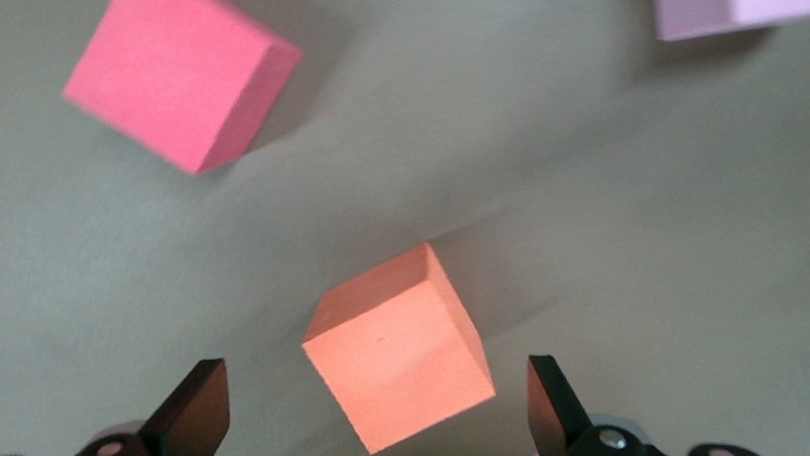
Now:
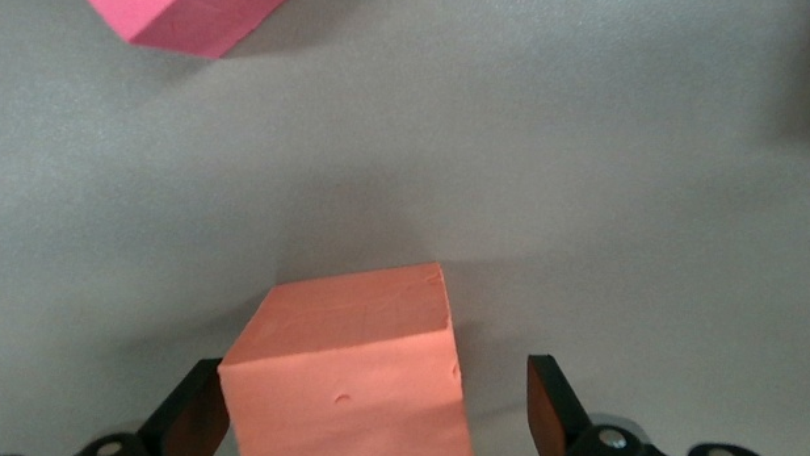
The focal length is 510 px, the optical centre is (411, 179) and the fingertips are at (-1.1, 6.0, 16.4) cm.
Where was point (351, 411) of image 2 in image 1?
[387, 346]
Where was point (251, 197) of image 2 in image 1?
[292, 237]
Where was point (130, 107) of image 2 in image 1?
[198, 203]
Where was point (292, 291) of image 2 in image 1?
[336, 290]
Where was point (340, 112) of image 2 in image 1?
[331, 163]
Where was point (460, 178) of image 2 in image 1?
[423, 181]
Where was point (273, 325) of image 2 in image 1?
[328, 312]
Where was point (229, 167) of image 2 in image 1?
[271, 222]
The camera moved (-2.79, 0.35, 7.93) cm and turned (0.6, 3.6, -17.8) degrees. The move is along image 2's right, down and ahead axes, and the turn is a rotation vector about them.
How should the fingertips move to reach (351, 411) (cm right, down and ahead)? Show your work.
Same point in image 1: (387, 346)
Lens distortion: small
With the camera's turn undone = (387, 346) rotated by (-0.6, -3.6, 17.8) degrees = (304, 333)
Shift in y = 333 - 411 = -78 px
Pixels from centre = 333 - 179 = 154 px
Depth = (focal length * move down - pixels from centre * move ahead) / shift = (510 * 0.35 - 154 * 7.93) / (-78) = (178.5 - 1221.22) / (-78) = -1042.72 / (-78) = 13.4 cm
Right of the camera = (x - centre x) * depth / focal length = (351 - 411) * 13.4 / 510 = -1.6 cm
Down from the camera = (y - centre y) * depth / focal length = (411 - 179) * 13.4 / 510 = 6.1 cm
From the fingertips = (right, down, depth) - fingertips = (-1.6, 6.1, 13.4) - (-1.1, 6.0, 16.4) = (-0.5, 0.1, -3.0) cm
Between the fingers? maybe
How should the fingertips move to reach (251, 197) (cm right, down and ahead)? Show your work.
Same point in image 1: (292, 237)
Lens distortion: small
With the camera's turn undone = (292, 237) rotated by (-0.6, -3.6, 17.8) degrees = (245, 199)
Shift in x = 245 - 251 = -6 px, too small to triangulate
Depth by eye ≈ 18.3 cm
Right of the camera = (x - centre x) * depth / focal length = (251 - 411) * 18.3 / 510 = -5.7 cm
Down from the camera = (y - centre y) * depth / focal length = (197 - 179) * 18.3 / 510 = 0.6 cm
From the fingertips = (right, down, depth) - fingertips = (-5.7, 0.6, 18.3) - (-1.1, 6.0, 16.4) = (-4.6, -5.4, 1.9) cm
Between the fingers? no
